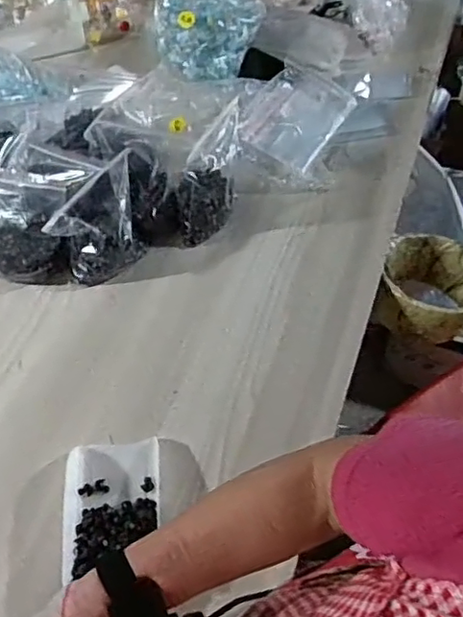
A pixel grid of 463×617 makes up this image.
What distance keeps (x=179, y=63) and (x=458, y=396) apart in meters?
0.82

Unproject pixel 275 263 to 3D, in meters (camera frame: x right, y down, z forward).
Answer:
(0.065, -0.067, 0.889)

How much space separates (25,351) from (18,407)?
80mm

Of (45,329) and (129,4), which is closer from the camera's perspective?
(45,329)

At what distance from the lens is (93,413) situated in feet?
2.54

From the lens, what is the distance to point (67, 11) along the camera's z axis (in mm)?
1166

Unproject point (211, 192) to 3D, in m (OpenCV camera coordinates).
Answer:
(-0.029, -0.170, 0.869)

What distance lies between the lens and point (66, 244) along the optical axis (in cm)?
84.4

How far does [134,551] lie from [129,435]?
13.42 inches

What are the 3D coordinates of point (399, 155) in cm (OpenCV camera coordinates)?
(28.1, -25.6, 99.3)

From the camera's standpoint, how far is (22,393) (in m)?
0.78

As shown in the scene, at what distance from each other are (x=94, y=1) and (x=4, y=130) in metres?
0.47

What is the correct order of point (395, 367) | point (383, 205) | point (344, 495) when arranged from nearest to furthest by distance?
1. point (344, 495)
2. point (383, 205)
3. point (395, 367)

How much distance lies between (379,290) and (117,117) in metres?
0.47

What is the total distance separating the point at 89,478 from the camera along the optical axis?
719mm

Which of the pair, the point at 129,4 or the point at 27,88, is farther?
the point at 129,4

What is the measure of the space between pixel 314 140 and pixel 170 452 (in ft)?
1.91

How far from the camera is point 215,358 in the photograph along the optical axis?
32.10 inches

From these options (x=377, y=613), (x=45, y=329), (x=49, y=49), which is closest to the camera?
(x=377, y=613)

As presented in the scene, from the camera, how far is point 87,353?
0.82 metres

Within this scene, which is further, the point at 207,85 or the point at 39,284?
the point at 207,85

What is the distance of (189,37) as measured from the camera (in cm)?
104.1

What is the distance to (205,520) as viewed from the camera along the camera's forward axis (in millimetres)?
424
